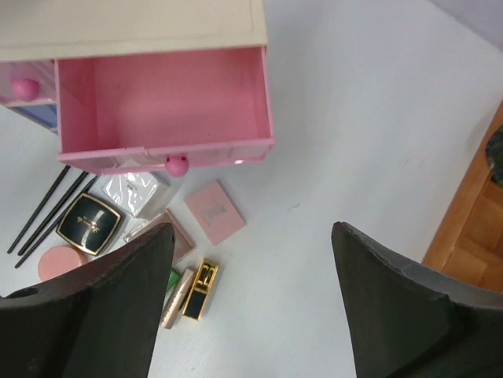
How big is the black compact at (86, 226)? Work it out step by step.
Real size ~ 6.6 cm
Edges: (74, 246), (104, 201)
Apparent size = sqrt((104 - 74)**2 + (246 - 201)**2) = 54 px
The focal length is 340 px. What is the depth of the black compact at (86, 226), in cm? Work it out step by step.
Depth = focal length * real size / apparent size = 340 * 6.6 / 54 = 41.6 cm
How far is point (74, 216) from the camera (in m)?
0.431
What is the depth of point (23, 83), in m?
0.259
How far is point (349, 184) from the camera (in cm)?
48.3
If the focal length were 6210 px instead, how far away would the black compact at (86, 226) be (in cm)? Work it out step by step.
Depth = focal length * real size / apparent size = 6210 * 6.6 / 54 = 759.0 cm
